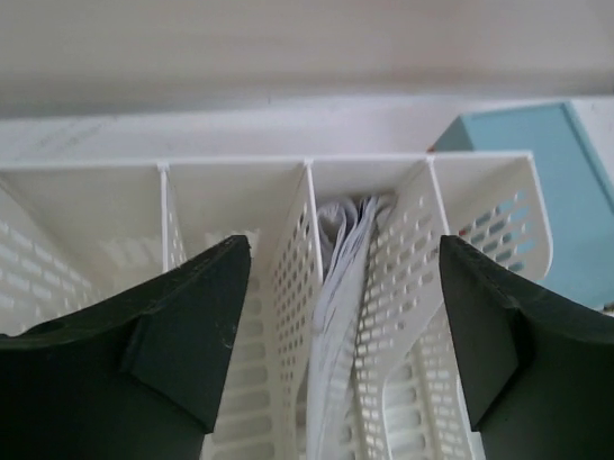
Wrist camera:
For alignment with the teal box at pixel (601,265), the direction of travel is right.
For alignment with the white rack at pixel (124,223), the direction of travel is left.
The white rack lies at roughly 30.6 cm from the camera.
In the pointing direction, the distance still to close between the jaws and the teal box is 14.5 cm.
